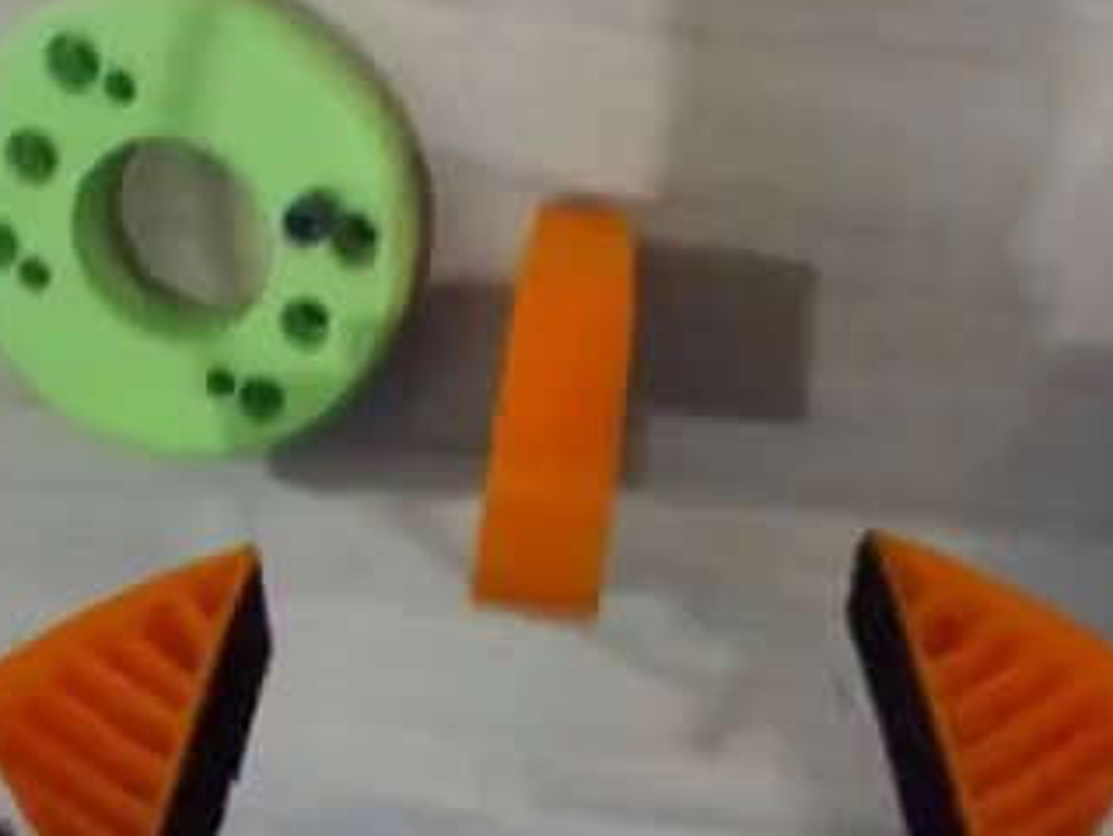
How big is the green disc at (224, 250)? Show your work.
Real size ≈ 8.6 cm
Opposite edges: (9, 35), (356, 382)
Size in pixels = √((356 − 9)² + (382 − 35)²) = 491 px
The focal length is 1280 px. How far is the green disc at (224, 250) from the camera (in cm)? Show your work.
Depth = focal length × real size / size in pixels = 1280 × 8.6 / 491 = 22.4 cm
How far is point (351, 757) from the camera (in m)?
0.32
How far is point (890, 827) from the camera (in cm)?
31.5
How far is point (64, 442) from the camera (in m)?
0.28
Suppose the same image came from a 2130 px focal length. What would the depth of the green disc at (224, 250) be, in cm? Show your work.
Depth = focal length × real size / size in pixels = 2130 × 8.6 / 491 = 37.3 cm
